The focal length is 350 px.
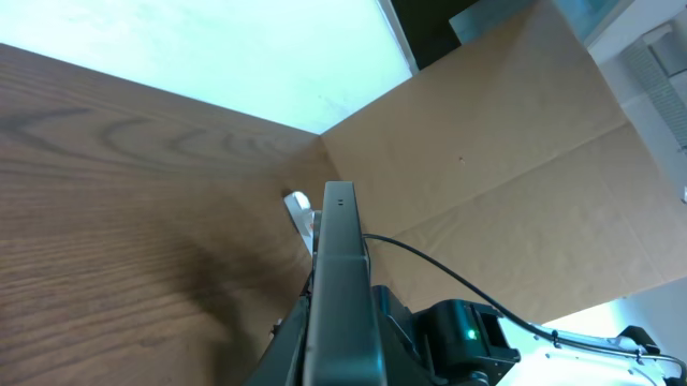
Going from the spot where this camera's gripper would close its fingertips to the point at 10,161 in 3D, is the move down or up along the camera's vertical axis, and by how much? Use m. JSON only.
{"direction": "up", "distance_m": 0.063}

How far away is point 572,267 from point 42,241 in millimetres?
1098

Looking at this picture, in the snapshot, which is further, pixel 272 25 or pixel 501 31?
pixel 501 31

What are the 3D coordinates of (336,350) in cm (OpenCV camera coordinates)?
(-0.2, 3.1, 6.9)

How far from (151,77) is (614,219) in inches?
43.10

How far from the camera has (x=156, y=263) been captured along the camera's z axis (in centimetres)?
40.1

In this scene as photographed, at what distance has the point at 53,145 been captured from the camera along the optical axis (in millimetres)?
358

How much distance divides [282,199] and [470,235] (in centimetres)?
58.5

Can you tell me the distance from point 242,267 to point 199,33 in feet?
1.13

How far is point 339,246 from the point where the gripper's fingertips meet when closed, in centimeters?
2.0

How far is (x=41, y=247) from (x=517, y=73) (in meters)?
1.08

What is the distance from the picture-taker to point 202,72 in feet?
1.89

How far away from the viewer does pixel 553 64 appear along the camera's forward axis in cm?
94.6

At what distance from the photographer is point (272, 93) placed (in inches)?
30.10

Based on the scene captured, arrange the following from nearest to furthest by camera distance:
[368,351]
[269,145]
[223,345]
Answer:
[368,351]
[223,345]
[269,145]

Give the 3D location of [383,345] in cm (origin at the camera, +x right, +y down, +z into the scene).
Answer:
(0.7, 3.0, 6.9)

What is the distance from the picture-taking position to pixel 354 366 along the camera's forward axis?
66 millimetres

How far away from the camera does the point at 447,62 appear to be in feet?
3.42

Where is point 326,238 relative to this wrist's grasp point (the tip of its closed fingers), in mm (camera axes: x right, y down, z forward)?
(-5, -20, 11)

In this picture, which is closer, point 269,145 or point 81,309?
point 81,309

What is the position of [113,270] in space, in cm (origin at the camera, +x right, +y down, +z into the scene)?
(-23.8, 7.9, 35.2)

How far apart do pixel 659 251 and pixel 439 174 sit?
579 millimetres

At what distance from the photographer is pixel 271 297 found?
556 millimetres

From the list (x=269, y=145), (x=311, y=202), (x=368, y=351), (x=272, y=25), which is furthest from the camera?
(x=311, y=202)

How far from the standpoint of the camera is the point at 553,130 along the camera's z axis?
0.95 m

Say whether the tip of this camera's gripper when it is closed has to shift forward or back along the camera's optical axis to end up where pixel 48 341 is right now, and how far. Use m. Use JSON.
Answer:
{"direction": "forward", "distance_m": 0.183}

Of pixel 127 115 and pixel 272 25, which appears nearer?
pixel 127 115
